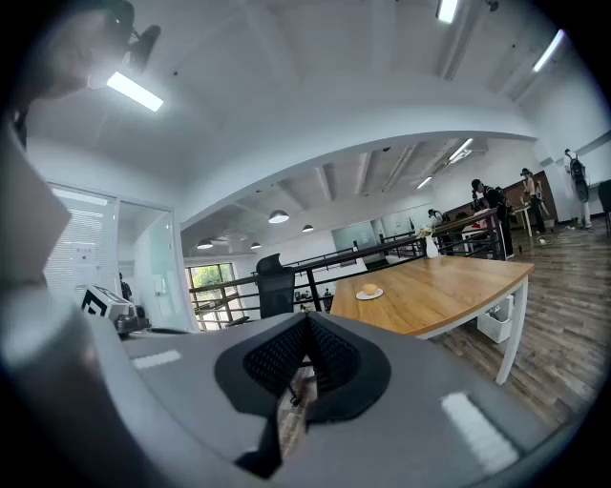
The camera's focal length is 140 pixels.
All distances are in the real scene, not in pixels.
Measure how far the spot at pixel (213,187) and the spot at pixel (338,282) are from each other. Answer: 223 cm.
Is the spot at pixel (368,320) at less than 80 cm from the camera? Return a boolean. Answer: True
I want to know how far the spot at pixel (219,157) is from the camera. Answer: 191 cm.
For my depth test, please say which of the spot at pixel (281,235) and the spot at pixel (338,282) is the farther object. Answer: The spot at pixel (281,235).
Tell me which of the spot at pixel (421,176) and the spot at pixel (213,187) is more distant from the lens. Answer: The spot at pixel (421,176).
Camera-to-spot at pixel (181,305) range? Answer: 178 cm.
